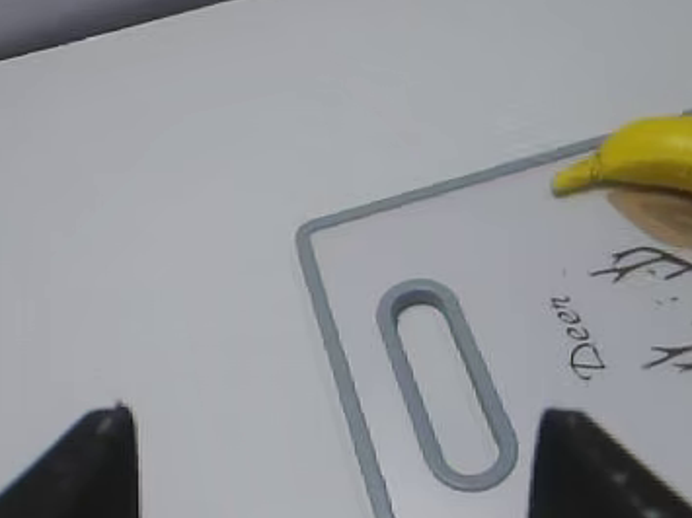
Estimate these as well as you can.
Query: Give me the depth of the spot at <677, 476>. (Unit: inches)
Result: ~15.7 in
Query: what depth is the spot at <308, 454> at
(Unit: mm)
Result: ~435 mm
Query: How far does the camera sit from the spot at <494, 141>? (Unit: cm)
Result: ~53.3 cm
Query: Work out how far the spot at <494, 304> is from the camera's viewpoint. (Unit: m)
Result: ~0.463 m
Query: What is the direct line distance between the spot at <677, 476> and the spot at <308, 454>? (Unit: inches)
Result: ~6.1 in
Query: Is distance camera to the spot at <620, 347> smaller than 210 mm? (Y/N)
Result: N
